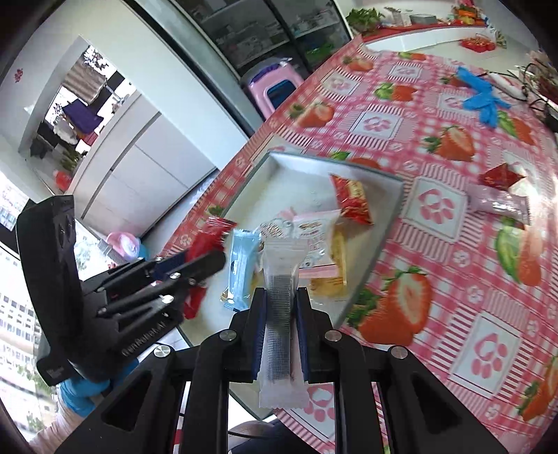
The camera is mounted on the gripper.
camera to point 358,349 distance pls

around 2.7 inches

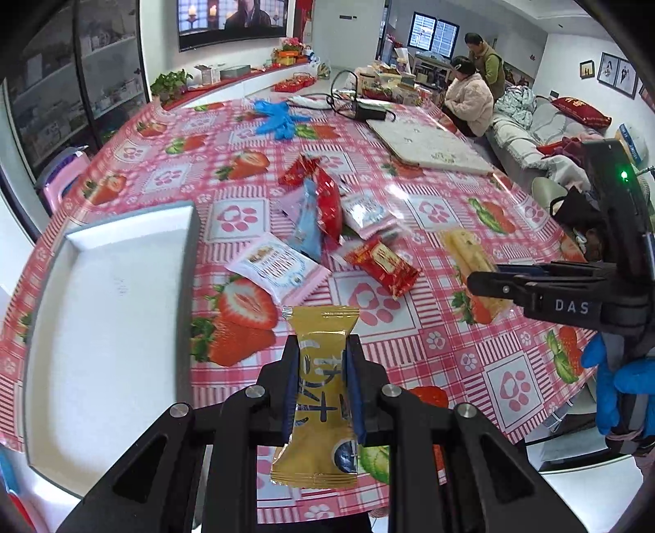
camera to point 535,256 distance pls

around 11.6 inches

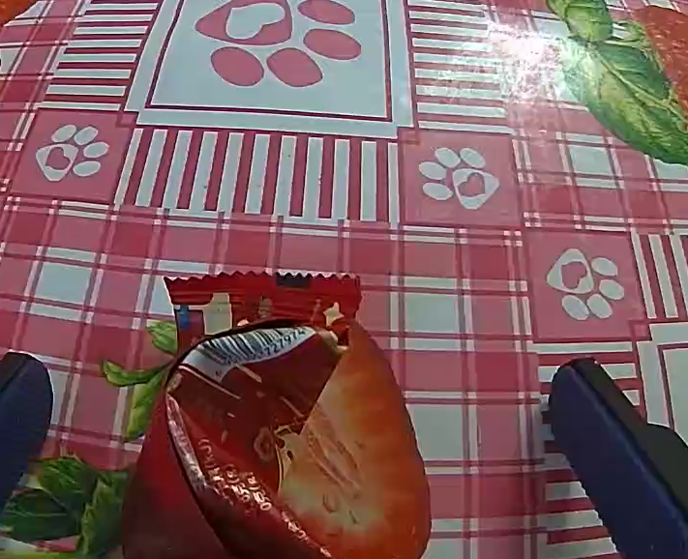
camera to point 317,350 distance pls

around 3.4 inches

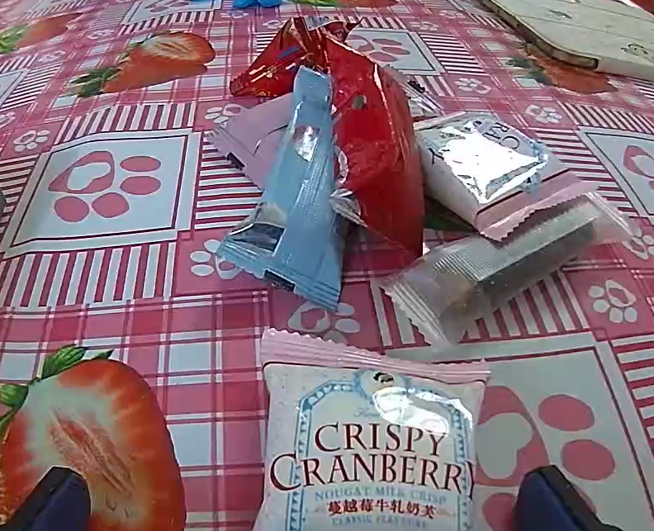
camera to point 105,29 distance pls

around 12.4 inches

